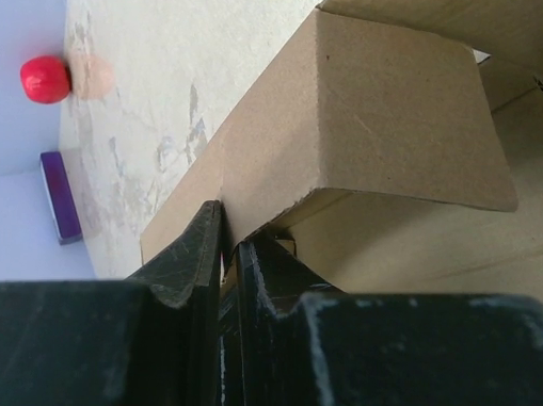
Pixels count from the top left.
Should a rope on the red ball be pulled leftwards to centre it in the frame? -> no
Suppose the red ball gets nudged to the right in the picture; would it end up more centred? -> yes
